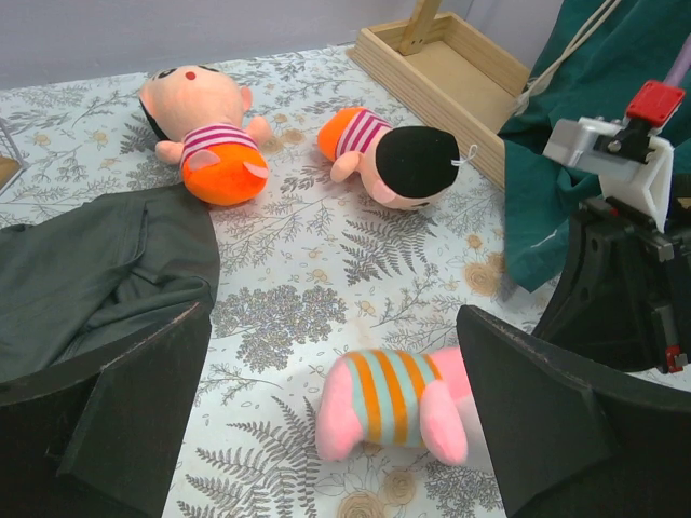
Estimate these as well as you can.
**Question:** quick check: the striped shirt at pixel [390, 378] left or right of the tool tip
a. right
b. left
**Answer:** a.

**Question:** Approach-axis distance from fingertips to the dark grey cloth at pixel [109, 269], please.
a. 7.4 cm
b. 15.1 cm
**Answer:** b.

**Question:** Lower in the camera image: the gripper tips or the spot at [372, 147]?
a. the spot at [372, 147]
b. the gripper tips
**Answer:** b.

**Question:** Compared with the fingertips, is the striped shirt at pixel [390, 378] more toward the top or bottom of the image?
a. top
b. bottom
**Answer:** b.

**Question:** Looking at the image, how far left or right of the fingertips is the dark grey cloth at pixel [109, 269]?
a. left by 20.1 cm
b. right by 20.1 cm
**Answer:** a.

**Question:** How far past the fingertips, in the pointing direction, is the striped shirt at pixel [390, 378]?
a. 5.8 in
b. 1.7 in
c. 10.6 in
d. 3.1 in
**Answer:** b.

